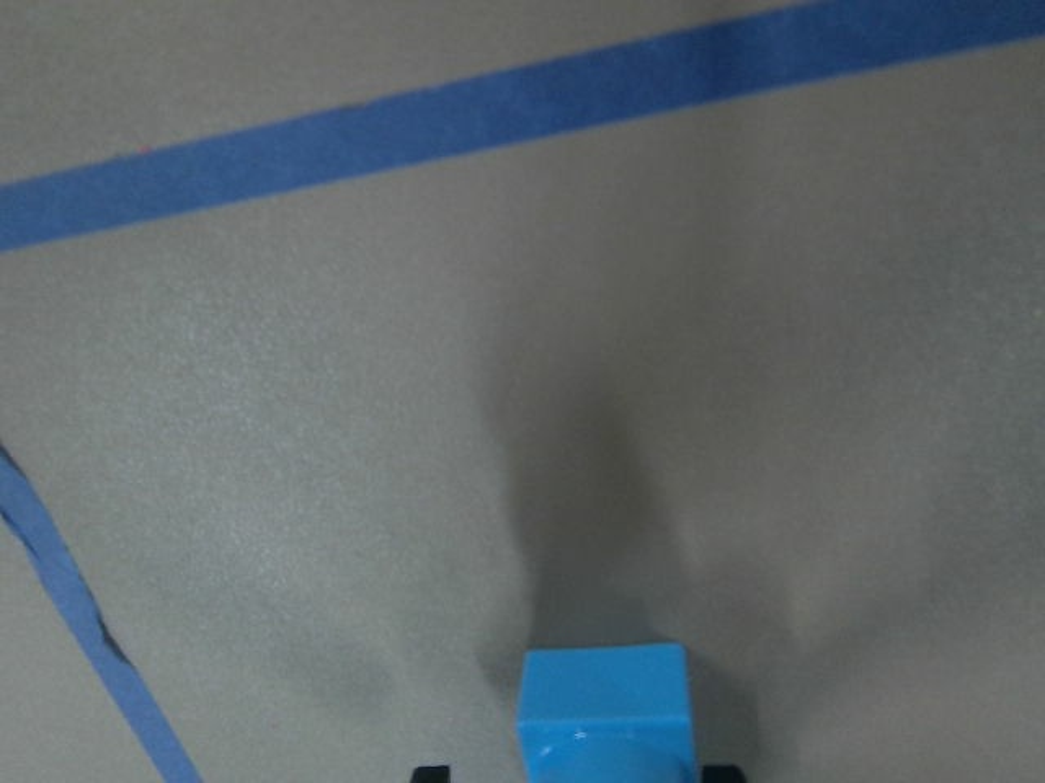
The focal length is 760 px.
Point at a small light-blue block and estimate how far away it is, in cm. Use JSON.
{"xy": [604, 710], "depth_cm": 14.3}
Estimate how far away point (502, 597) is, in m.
0.160
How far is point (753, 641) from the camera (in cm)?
15.9
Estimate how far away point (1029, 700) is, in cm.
15.9
